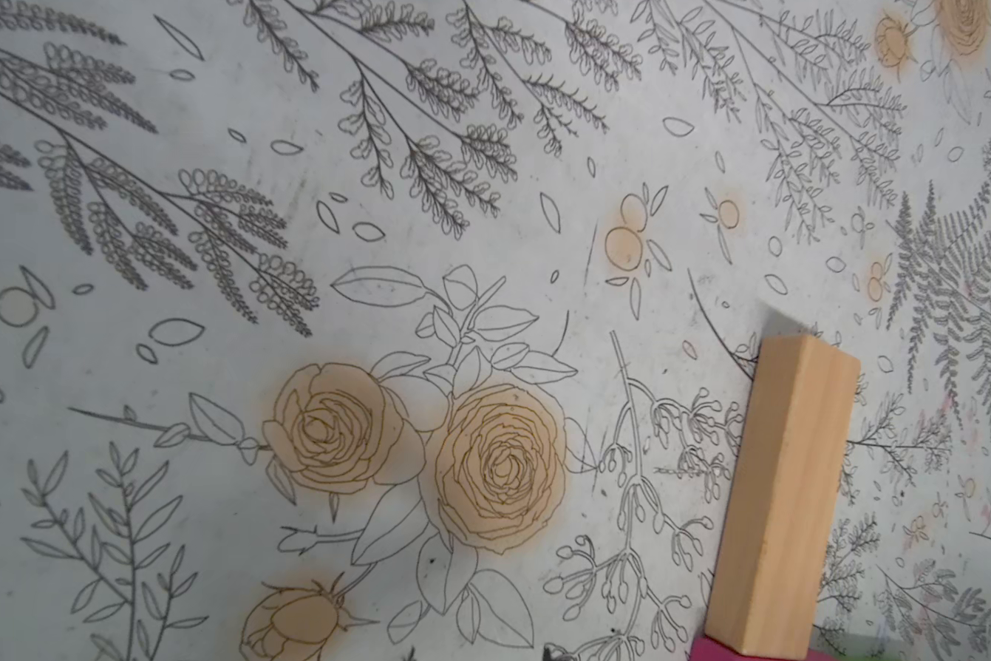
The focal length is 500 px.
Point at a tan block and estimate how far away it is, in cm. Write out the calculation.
Position in the image: (805, 375)
Endpoints: (732, 487), (834, 506)
Apparent size = √((834 - 732)² + (506 - 487)²) = 104 px
Actual size ≈ 3.1 cm
Distance from the camera = focal length · actual size / apparent size = 500 · 3.1 / 104 = 14.9 cm
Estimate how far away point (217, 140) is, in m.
0.094
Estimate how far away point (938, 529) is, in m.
0.206
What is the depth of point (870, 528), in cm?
18.6
